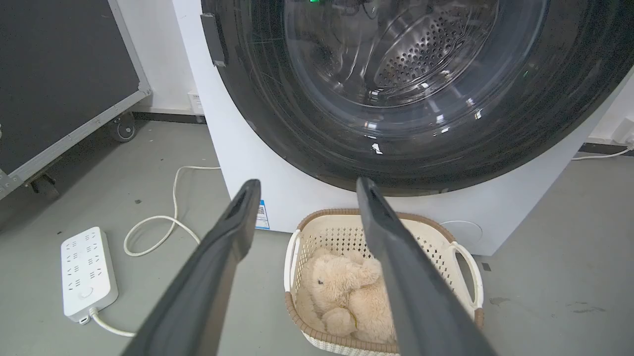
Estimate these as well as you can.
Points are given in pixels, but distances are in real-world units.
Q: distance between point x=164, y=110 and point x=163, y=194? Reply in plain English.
Roughly 53.2 centimetres.
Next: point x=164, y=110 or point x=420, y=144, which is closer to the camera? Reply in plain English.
That would be point x=420, y=144.
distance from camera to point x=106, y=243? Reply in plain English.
Its depth is about 61.5 centimetres.
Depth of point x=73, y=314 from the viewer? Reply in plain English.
Point x=73, y=314 sits about 46.0 centimetres away.
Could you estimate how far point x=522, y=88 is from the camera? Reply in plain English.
It's 29.1 centimetres away.
